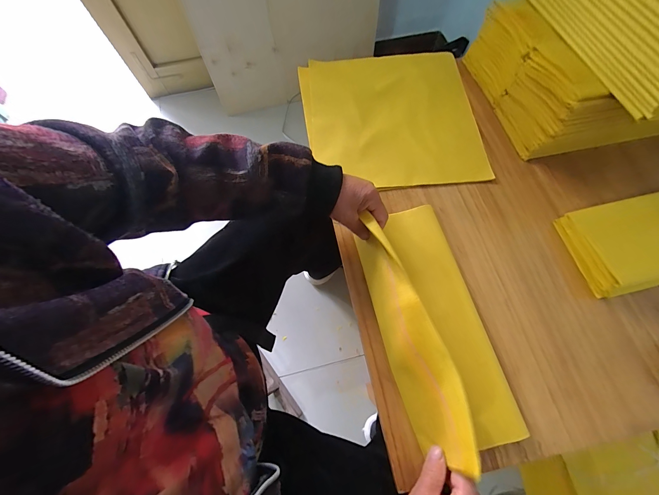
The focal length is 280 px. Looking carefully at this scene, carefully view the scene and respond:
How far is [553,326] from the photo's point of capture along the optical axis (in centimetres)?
38.8

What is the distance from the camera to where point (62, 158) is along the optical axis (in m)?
0.201

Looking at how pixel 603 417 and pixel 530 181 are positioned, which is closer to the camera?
pixel 603 417

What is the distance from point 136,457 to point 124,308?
9.7 cm

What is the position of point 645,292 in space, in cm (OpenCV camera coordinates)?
(44.9, 6.4, 39.8)

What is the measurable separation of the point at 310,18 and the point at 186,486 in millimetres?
1216

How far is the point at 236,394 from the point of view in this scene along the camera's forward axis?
0.303m

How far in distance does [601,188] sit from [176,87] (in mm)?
1305

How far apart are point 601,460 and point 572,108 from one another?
0.590m

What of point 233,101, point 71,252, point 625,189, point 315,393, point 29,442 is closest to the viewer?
point 29,442

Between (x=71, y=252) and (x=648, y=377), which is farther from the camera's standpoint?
(x=648, y=377)

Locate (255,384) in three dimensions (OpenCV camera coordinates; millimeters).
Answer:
(-89, 164, 336)

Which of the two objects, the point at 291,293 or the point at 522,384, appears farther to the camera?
the point at 291,293

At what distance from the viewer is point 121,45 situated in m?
0.887

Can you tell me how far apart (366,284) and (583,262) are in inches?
12.34

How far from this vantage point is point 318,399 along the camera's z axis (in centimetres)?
79.4

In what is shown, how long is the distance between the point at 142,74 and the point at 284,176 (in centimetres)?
104.5

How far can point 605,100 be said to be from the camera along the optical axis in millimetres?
386

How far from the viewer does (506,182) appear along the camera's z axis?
18.57 inches

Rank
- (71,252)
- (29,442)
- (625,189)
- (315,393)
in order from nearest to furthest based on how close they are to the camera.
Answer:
(29,442) < (71,252) < (625,189) < (315,393)

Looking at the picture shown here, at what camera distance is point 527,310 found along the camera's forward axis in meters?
0.396

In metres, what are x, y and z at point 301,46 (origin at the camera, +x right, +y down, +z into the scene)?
(-0.100, -0.715, 0.998)

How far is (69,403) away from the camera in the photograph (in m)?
0.147
